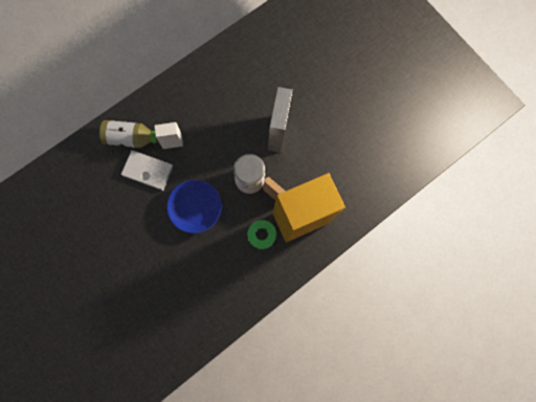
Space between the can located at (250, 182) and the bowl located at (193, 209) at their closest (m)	0.052
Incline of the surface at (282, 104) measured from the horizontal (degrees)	0
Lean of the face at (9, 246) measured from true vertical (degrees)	90
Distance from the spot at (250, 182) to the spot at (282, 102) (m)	0.199
